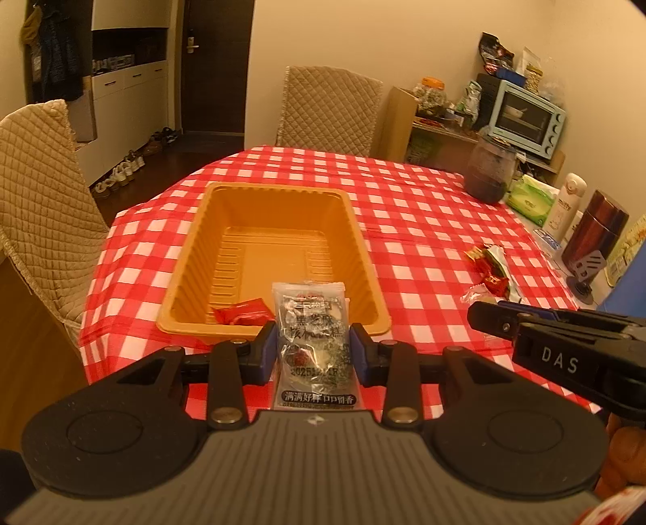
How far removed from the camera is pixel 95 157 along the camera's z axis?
5.719 feet

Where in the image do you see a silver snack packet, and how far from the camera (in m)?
(311, 323), 0.149 m

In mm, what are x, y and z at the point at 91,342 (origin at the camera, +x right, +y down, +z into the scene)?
(-305, 119, 314)

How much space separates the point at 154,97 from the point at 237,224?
282.8 centimetres

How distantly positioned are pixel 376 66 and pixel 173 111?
8.037 ft

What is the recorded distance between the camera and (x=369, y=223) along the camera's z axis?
52.6 centimetres

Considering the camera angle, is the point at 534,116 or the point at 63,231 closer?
the point at 63,231

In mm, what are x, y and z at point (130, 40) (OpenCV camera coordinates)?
(-1643, -1911, 1783)

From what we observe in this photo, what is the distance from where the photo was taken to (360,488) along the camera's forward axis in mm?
40

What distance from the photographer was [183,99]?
2.808m

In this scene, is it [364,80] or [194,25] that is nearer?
[364,80]

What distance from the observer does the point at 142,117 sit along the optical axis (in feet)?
7.423

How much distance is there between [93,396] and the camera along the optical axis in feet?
0.181

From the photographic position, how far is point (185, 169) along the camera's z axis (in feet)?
7.628

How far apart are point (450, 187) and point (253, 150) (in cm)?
52.5

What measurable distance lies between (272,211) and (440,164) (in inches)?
55.08

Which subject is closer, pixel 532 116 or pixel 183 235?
pixel 183 235

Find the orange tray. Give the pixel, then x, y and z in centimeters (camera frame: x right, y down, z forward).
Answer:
[267,194], at (-7.3, -9.2, 45.0)

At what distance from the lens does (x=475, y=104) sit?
120.2 centimetres
